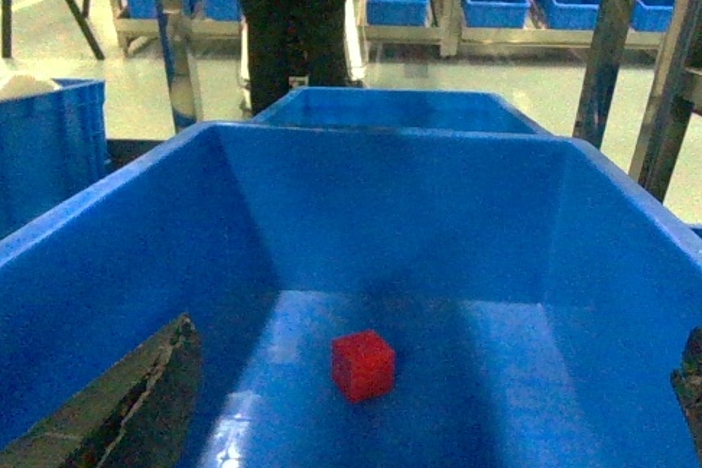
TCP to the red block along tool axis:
23.9 centimetres
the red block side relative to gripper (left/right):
left
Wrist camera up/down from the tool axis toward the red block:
down
